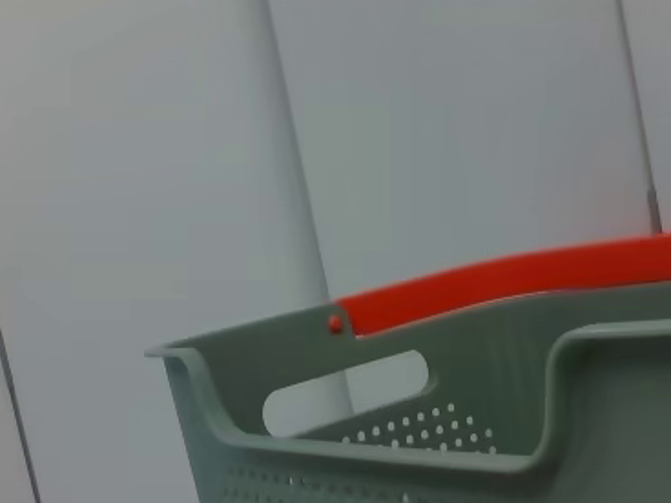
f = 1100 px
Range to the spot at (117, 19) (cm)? 88.5 centimeters
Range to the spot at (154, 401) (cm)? 88.6 centimeters
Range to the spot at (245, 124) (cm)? 93.2 centimeters
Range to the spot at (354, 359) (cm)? 59.2 centimeters
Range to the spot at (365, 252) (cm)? 86.7 centimeters
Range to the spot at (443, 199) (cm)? 76.2 centimeters
